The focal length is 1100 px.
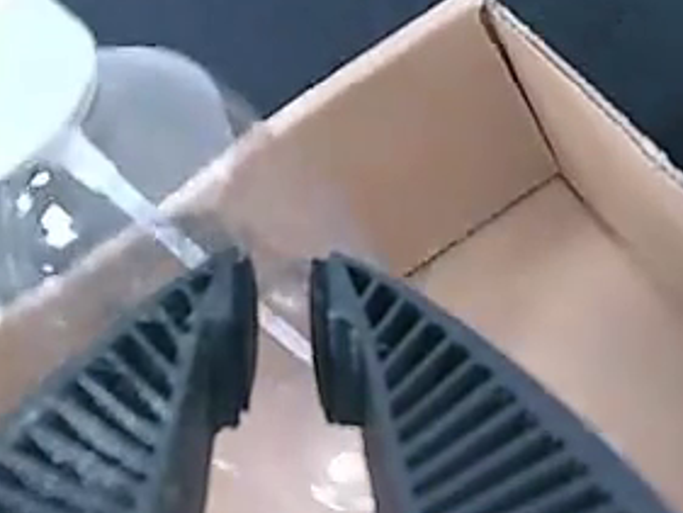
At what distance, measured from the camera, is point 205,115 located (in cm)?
14.6

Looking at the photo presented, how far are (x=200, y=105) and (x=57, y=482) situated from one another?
0.062 meters

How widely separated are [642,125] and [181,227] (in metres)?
0.102

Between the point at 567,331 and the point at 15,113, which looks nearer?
the point at 15,113

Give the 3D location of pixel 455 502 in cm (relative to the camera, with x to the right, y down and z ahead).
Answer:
(1.0, 2.1, 9.7)

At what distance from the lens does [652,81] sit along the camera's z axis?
0.211 metres

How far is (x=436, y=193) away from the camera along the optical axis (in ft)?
0.660

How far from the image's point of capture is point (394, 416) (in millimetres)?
109

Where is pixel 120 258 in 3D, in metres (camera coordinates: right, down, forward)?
(-0.028, 0.000, 0.141)

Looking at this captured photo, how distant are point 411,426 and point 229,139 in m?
0.057

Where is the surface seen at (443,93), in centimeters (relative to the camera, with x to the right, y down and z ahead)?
(1.7, -2.8, 18.6)

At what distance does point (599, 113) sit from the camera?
0.517ft

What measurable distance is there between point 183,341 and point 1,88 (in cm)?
3.6

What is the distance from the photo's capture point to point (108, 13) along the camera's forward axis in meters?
0.303

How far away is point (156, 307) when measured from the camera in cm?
12.3

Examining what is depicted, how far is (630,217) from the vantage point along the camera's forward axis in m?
0.180

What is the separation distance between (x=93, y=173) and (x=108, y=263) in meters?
0.012

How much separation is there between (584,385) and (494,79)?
5.4cm

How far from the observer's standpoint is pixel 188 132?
14.4 cm
